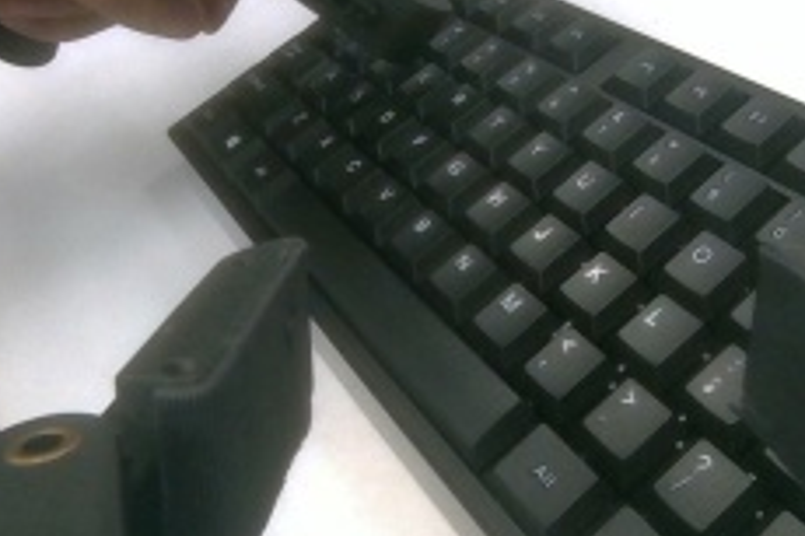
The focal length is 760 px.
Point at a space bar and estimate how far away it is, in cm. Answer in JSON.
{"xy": [449, 380], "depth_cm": 17.3}
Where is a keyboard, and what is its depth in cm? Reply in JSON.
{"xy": [540, 180], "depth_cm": 20.2}
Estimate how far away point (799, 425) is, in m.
0.090
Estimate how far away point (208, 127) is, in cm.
27.0
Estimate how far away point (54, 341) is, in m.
0.249
